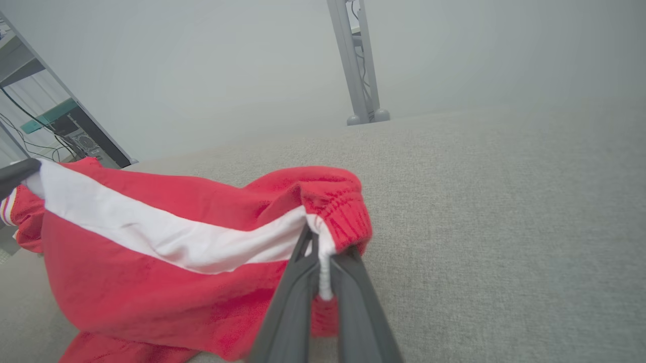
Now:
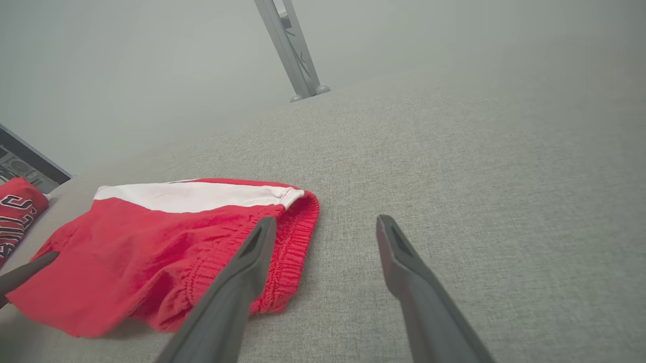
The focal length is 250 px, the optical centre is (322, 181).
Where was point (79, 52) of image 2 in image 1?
[163, 51]
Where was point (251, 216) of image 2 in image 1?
hidden
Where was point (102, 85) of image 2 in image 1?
[176, 83]
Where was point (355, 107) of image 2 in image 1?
[432, 142]
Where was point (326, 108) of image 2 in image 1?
[399, 137]
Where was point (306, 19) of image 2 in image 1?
[378, 44]
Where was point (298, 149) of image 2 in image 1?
[369, 178]
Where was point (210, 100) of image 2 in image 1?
[270, 109]
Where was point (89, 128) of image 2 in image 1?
[157, 120]
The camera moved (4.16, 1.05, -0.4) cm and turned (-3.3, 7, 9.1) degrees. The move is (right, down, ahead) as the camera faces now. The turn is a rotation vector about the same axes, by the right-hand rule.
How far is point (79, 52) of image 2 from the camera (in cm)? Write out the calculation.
Match in image 1: (163, 51)
Lens distortion: too large to triangulate
Depth ≈ 59.7 cm
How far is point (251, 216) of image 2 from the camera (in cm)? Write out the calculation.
Match in image 1: hidden, so can't triangulate
Depth ≈ 18.4 cm
